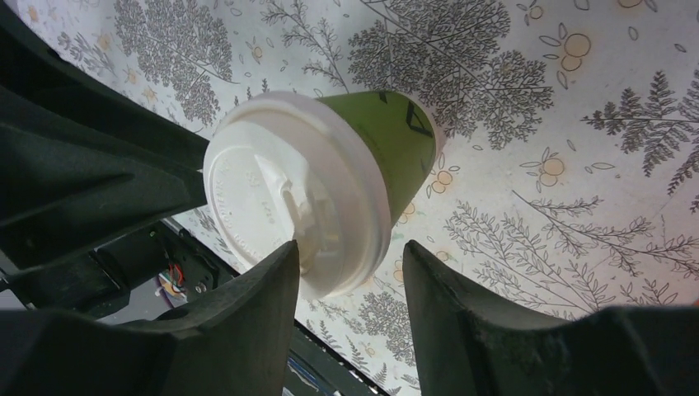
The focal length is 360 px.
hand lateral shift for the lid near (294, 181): Left 2.0 cm.
